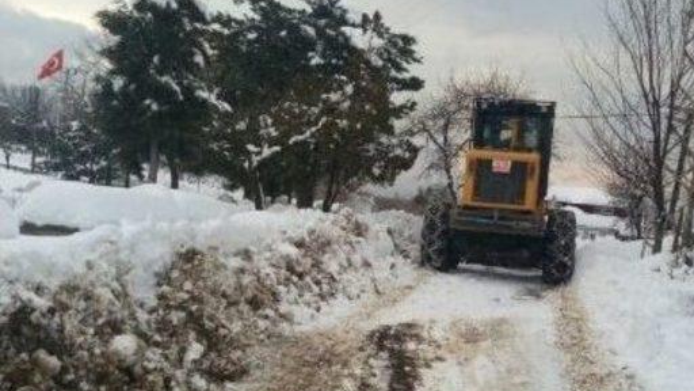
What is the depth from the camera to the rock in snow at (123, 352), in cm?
578.1
